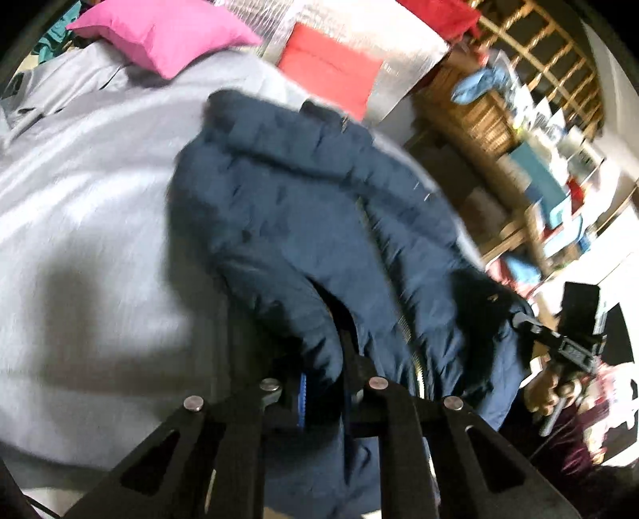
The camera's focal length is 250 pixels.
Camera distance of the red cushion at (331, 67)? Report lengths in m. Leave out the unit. 0.661
